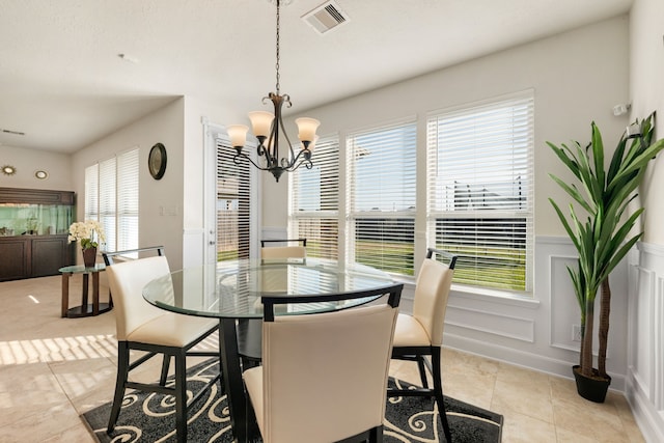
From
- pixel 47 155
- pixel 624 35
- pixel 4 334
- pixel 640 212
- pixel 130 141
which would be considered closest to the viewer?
pixel 640 212

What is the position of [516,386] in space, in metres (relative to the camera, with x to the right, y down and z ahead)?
(1.31, 1.18, 2.16)

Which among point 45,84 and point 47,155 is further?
point 47,155

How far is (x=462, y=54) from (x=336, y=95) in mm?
1390

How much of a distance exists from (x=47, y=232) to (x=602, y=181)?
880 centimetres

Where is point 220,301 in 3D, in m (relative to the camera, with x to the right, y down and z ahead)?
(-0.53, 0.38, 1.45)

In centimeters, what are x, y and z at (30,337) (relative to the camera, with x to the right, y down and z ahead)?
(-297, 114, 299)

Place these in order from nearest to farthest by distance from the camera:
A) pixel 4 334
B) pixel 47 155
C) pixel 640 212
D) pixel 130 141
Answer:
1. pixel 640 212
2. pixel 4 334
3. pixel 130 141
4. pixel 47 155

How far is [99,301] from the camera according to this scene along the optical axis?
4.01 metres

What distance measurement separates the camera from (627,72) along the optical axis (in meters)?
2.12

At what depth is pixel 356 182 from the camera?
3.54 m

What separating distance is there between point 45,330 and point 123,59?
2878 millimetres

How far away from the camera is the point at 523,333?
244 centimetres

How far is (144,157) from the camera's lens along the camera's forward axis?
4191 millimetres

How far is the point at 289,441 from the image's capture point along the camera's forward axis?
0.96 metres

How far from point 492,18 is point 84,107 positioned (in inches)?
184

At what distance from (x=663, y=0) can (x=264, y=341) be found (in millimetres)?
2496

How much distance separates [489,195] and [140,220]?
4.35 metres

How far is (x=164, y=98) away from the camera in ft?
11.8

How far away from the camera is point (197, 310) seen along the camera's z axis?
50.4 inches

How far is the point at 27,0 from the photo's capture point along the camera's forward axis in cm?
197

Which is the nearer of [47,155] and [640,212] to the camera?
[640,212]

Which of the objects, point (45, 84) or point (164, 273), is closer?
point (164, 273)
